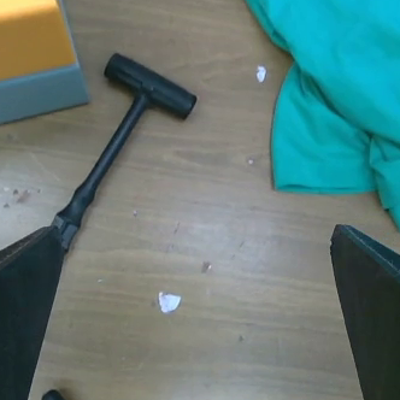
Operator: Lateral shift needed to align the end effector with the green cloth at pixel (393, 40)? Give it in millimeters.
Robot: 140 millimeters right.
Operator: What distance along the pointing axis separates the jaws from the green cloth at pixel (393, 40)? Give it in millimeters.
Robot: 217 millimeters.
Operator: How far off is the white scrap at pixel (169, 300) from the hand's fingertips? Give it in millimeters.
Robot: 220 millimeters.
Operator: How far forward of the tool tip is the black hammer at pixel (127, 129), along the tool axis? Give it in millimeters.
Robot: 178 millimeters.
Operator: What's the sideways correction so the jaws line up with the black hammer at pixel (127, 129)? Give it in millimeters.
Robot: 59 millimeters left.
